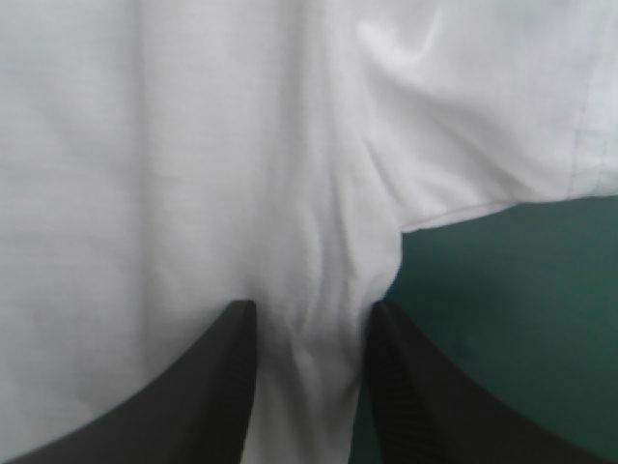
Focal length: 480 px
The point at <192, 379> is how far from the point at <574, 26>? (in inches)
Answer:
About 4.1 inches.
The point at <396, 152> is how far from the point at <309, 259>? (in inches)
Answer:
About 1.2 inches.
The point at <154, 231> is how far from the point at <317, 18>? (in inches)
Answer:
About 2.3 inches.
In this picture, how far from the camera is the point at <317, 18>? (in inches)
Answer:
About 4.0 inches.
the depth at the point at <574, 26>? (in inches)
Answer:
About 4.1 inches.
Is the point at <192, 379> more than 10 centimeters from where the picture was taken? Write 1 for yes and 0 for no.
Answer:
0
